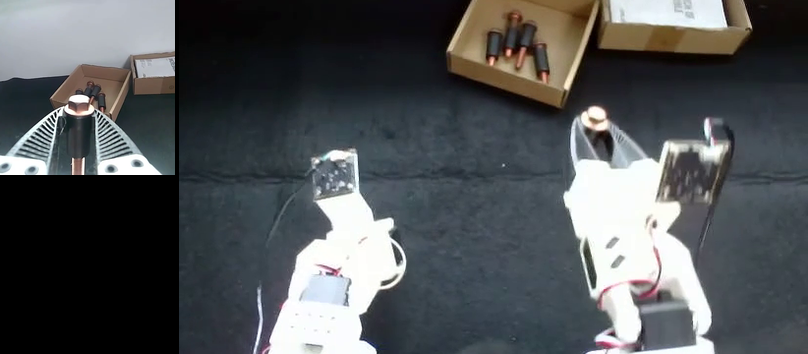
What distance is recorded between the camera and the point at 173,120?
34.3cm

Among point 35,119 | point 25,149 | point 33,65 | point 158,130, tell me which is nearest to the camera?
point 25,149

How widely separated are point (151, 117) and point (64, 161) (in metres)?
0.200

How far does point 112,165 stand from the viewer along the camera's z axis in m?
0.078

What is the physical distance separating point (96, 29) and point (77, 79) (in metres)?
0.145

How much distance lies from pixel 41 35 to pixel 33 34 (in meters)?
0.025

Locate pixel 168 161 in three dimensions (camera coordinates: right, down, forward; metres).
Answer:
(0.135, 0.123, 0.283)

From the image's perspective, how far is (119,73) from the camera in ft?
1.481

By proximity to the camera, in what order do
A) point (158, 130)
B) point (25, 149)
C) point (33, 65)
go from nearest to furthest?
point (25, 149) < point (158, 130) < point (33, 65)

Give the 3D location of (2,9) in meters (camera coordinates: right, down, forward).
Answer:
(-0.225, -0.205, 0.429)

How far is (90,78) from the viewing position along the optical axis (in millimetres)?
500

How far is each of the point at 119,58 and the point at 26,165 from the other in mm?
441

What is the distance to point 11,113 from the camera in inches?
17.64

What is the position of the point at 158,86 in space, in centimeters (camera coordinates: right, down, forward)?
(16.6, -0.1, 39.4)

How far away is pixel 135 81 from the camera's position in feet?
1.282

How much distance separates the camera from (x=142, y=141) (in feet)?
1.049

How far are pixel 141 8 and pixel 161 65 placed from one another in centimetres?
14.9

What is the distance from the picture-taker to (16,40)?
1.569ft

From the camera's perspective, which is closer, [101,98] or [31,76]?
[101,98]

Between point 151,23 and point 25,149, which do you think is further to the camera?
point 151,23

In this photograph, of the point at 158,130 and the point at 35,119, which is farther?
the point at 35,119

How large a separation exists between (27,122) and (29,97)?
99mm

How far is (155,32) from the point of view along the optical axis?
0.429m
